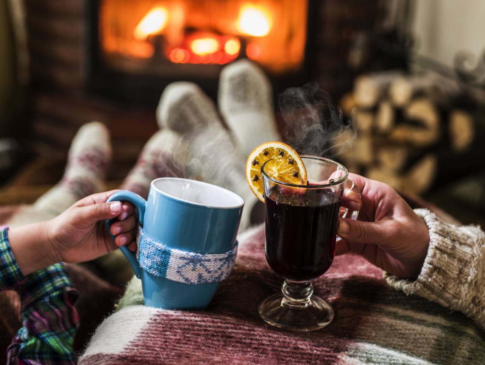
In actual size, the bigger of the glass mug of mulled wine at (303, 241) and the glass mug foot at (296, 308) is the glass mug of mulled wine.
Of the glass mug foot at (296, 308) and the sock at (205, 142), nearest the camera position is the glass mug foot.
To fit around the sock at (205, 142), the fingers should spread eight centimetres.
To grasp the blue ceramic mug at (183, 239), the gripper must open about eleven centimetres.
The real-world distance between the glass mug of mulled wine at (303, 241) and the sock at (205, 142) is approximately sixty-seven centimetres.
